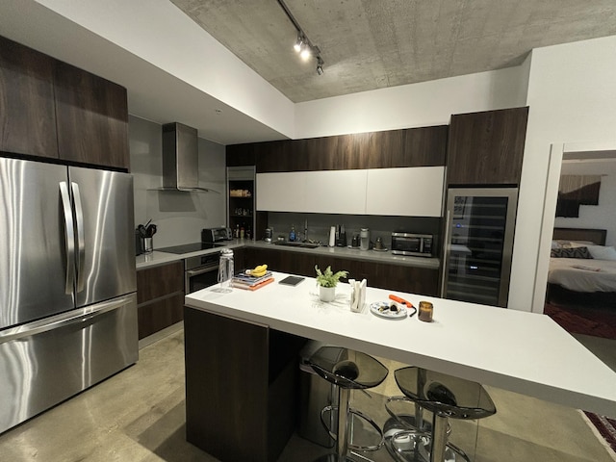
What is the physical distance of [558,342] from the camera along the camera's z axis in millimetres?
1091

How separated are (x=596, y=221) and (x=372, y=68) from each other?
441 cm

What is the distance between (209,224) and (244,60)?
236 cm

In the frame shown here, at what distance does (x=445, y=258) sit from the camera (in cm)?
257

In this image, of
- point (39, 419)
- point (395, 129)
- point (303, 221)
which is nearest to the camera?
point (39, 419)

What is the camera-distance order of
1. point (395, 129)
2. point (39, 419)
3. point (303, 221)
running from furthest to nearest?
point (303, 221) > point (395, 129) > point (39, 419)

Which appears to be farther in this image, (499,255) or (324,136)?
(324,136)

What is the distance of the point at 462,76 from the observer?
9.20 feet

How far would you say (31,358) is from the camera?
5.33ft

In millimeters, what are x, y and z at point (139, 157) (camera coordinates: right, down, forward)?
(-1971, -859, 2920)

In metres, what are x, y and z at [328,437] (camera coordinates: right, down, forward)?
(0.13, 1.30, 1.57)

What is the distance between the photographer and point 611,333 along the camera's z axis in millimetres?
2938

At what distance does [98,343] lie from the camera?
1.98 m

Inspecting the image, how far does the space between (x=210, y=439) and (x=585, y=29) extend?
4057 mm

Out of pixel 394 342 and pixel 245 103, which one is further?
pixel 245 103

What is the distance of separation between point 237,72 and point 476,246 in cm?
298

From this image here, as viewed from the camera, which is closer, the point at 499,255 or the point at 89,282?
the point at 89,282

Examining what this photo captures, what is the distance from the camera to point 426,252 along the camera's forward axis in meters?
3.09

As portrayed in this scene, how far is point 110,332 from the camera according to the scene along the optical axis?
2.06m

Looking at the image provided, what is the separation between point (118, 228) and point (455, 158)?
311 centimetres

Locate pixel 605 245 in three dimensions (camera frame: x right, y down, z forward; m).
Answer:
(4.71, 0.24, 3.95)

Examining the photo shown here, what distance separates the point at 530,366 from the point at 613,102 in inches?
107

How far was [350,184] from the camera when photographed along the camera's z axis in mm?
3287
